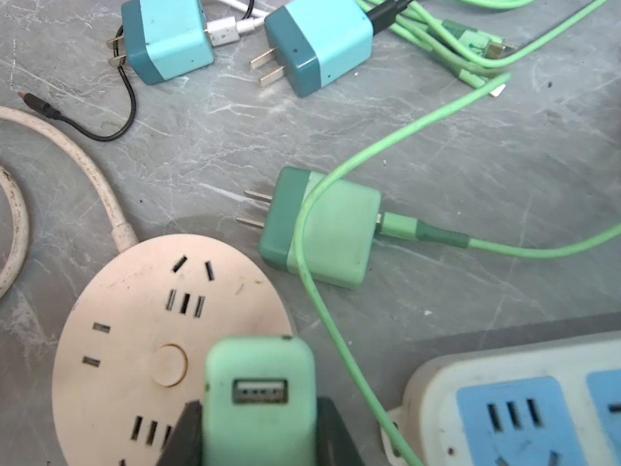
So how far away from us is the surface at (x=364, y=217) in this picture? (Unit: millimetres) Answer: 161
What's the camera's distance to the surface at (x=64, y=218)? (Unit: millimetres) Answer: 192
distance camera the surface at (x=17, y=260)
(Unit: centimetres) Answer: 17.8
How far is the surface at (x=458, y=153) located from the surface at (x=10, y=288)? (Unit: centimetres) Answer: 24.2
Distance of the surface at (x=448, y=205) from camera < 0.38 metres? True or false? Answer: true
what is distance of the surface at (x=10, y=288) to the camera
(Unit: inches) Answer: 7.2
